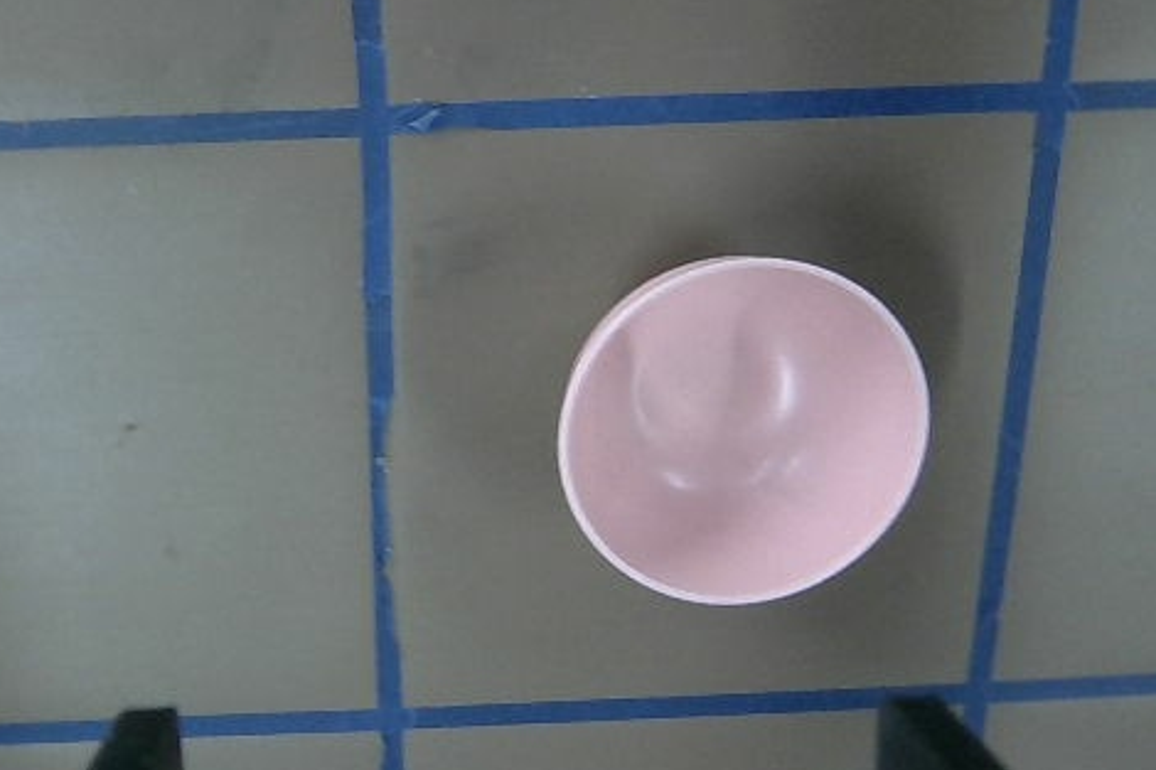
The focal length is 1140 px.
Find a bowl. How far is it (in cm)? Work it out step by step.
Location: (746, 402)
Opposite edges: (744, 257), (744, 603)
Apparent size = 603 − 257 = 346 px
Real size ≈ 11.8 cm
Distance = focal length × real size / apparent size = 1140 × 11.8 / 346 = 38.9 cm
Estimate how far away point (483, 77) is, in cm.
38.8
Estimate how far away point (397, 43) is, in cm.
38.4
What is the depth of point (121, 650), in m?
0.44
